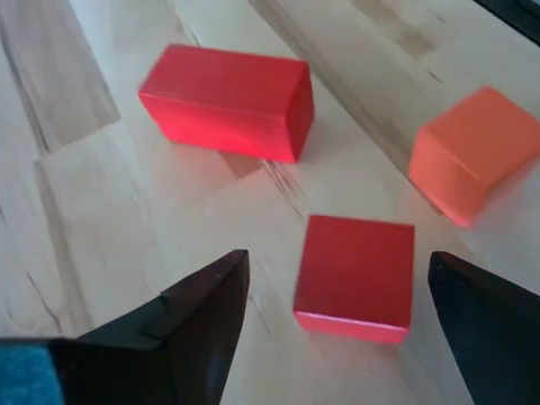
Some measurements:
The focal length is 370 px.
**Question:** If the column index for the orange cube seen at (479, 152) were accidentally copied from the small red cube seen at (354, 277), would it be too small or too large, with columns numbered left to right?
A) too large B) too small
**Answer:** B)

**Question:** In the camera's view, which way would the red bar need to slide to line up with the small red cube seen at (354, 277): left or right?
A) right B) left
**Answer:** A)

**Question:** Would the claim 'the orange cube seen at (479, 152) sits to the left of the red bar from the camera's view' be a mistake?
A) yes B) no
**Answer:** A)

